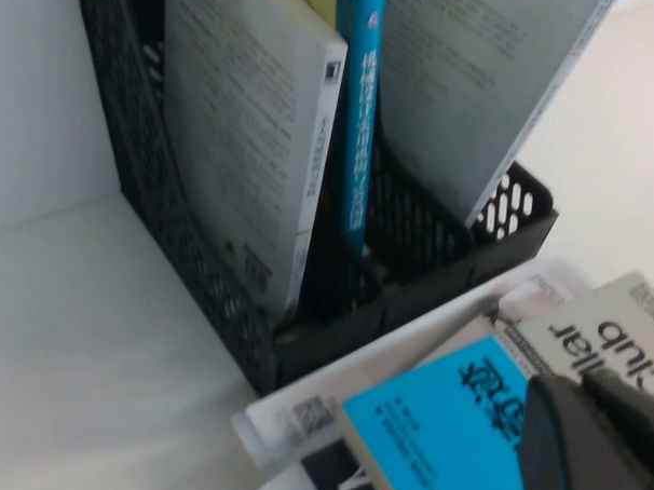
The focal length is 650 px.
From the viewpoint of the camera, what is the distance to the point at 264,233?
460mm

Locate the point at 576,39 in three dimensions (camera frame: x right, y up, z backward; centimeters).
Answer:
(14.5, 11.9, -38.4)

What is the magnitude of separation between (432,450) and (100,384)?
0.809 feet

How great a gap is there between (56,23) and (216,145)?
13.9 cm

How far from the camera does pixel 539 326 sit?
1.385ft

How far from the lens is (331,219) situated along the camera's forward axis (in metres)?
0.464

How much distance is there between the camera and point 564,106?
0.763 meters

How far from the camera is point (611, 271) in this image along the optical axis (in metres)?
0.598

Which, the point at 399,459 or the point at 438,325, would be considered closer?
the point at 399,459

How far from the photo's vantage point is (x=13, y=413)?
0.448 meters

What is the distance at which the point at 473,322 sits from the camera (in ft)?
1.540

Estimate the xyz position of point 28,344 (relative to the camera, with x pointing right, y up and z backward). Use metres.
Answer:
(-0.222, -0.074, -0.485)

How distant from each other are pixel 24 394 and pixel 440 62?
38.2cm

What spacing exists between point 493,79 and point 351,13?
0.154 meters

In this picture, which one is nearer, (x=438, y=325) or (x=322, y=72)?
(x=322, y=72)

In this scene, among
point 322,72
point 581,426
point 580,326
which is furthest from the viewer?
point 580,326

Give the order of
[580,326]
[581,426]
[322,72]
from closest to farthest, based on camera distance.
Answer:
[581,426], [322,72], [580,326]

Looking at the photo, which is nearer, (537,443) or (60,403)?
(537,443)

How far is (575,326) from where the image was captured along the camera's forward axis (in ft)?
1.396

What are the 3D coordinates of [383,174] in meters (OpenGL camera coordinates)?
(0.048, 0.060, -0.550)

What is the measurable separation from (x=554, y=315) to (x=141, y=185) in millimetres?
323

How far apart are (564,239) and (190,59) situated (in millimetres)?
379

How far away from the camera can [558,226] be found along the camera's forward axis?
63.1 cm
